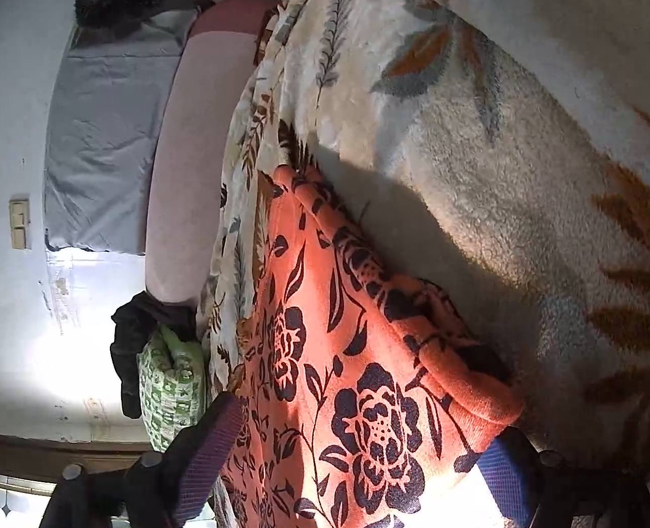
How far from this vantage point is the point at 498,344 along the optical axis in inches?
3.71

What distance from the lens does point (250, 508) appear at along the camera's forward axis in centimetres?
29.8

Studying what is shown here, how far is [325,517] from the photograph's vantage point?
5.56 inches

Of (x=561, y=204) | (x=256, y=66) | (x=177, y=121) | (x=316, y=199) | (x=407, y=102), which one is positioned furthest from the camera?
(x=177, y=121)

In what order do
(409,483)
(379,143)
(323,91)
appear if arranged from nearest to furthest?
1. (409,483)
2. (379,143)
3. (323,91)

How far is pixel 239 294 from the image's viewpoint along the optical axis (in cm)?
46.7

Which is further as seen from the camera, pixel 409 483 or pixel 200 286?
pixel 200 286

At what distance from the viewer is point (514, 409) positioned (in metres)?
0.070

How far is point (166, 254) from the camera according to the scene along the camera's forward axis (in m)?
0.641

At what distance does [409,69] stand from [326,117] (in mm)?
106

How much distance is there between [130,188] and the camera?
0.643 m

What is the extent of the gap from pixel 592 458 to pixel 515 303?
59 millimetres

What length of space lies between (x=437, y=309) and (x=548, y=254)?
0.156 feet

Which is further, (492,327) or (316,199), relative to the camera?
(316,199)

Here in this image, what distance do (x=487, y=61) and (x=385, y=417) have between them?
0.531 ft

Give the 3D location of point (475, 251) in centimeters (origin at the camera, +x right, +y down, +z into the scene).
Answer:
(5.6, -0.6, 10.8)

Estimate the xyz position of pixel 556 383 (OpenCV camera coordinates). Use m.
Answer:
(0.071, 0.035, 0.071)

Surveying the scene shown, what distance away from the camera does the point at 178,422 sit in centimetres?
63.2

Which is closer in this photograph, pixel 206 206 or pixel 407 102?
pixel 407 102

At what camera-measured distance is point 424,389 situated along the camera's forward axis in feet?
0.317

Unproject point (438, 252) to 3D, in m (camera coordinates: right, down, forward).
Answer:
(0.048, -0.006, 0.127)

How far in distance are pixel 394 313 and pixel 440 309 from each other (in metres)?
0.018

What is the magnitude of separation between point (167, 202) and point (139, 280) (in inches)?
17.85
